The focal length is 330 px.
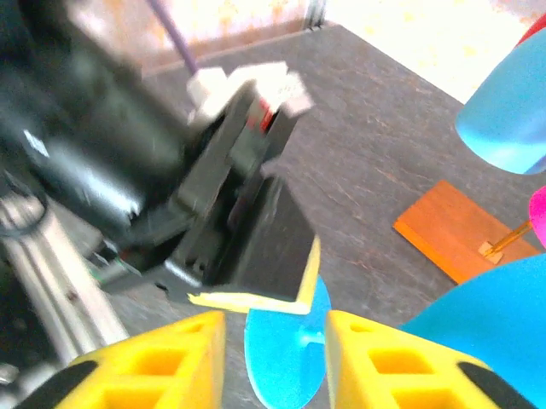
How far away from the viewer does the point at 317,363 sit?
0.546 feet

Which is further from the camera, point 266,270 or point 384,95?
point 384,95

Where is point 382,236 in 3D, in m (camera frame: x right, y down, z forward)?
(0.134, 0.044, 0.421)

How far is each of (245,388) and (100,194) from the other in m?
0.249

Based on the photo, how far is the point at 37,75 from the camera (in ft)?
0.316

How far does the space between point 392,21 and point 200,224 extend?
0.748 meters

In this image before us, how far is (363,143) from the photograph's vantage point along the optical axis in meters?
0.528

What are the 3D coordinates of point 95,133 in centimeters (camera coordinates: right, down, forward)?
(-5.6, -2.1, 10.3)

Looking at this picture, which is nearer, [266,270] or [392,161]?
[266,270]

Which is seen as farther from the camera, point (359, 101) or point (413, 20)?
point (413, 20)

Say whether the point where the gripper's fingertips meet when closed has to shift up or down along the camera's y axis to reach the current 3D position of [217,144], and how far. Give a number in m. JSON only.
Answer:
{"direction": "up", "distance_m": 0.053}

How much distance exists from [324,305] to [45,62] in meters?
0.159

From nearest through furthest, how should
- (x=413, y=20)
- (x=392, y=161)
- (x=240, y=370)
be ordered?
1. (x=240, y=370)
2. (x=392, y=161)
3. (x=413, y=20)

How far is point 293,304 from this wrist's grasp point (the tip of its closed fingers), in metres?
0.046

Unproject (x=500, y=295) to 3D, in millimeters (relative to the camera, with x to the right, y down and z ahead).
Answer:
(82, 34, 121)

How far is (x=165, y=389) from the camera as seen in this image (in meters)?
0.057

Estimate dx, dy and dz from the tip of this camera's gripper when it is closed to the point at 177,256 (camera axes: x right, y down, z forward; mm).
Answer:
(-34, -17, 19)

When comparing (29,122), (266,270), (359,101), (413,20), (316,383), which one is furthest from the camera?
(413,20)

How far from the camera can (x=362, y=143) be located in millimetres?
528

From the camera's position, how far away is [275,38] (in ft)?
2.268

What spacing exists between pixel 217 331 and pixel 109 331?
0.271 meters

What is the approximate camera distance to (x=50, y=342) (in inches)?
11.23

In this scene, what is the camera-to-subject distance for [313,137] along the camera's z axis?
516mm

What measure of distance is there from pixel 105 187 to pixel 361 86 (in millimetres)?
609

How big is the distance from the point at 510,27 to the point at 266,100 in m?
0.612

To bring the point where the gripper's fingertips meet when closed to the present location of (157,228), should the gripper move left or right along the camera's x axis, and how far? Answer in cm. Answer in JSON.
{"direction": "left", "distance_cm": 3.6}

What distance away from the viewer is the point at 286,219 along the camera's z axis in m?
0.148
